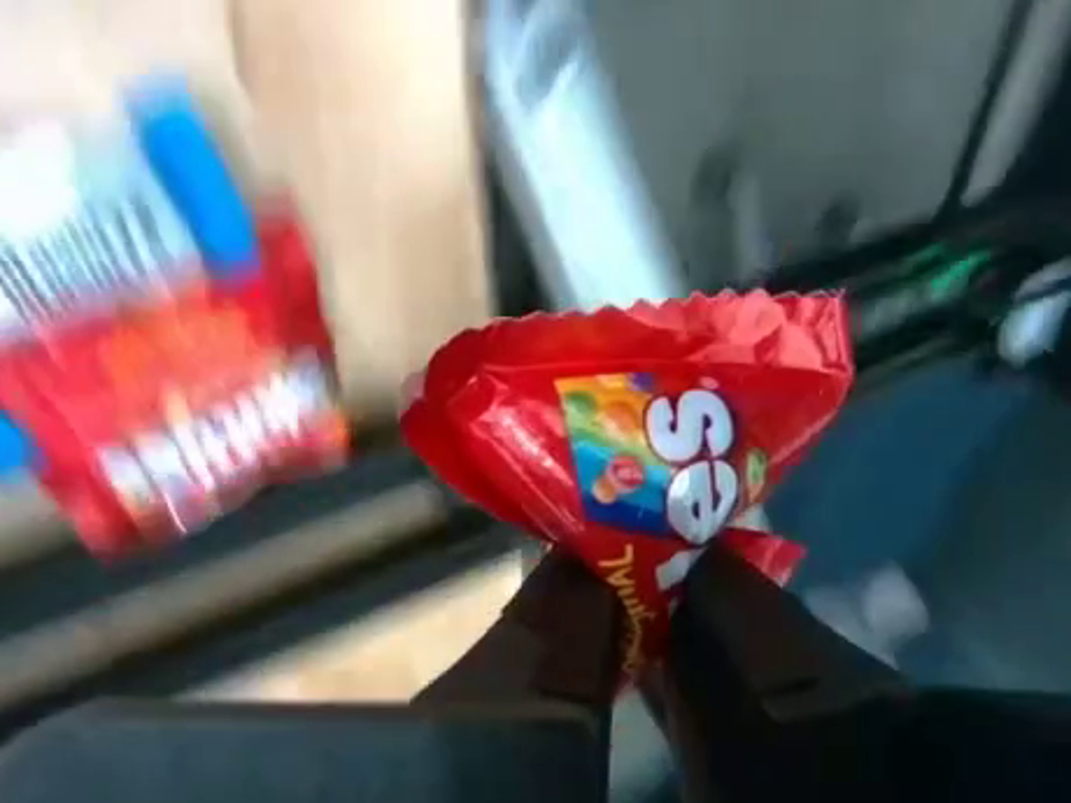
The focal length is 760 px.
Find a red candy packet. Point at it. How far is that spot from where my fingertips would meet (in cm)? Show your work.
Where the fingertips would meet: pixel (633, 556), depth ≈ 11.0 cm
Red candy packet: pixel (618, 422), depth ≈ 8.1 cm
Forward = object depth - fingertip depth = 8.1 - 11.0 = -2.9 cm
Right of the fingertips ≈ -0.4 cm
Down from the fingertips ≈ -1.9 cm
Straight-line distance = √(forward² + right² + down²) = √((-2.9)² + (-0.4)² + (-1.9)²) = 3.5 cm
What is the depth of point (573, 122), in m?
0.17
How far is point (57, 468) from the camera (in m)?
0.17
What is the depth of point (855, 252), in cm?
29.3
